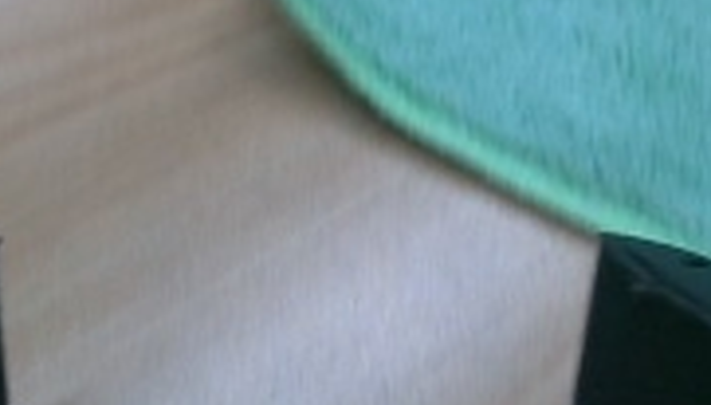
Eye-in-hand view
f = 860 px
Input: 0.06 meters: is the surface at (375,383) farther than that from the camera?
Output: Yes
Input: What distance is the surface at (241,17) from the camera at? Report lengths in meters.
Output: 0.160 meters or so.
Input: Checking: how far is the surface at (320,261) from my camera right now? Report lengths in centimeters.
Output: Depth: 13.4 centimeters.
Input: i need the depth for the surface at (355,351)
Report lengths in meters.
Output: About 0.127 meters from the camera.
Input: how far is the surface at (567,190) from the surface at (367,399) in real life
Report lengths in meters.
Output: Around 0.051 meters, point to point.
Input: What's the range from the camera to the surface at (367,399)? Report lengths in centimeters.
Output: It's roughly 12.3 centimeters from the lens.
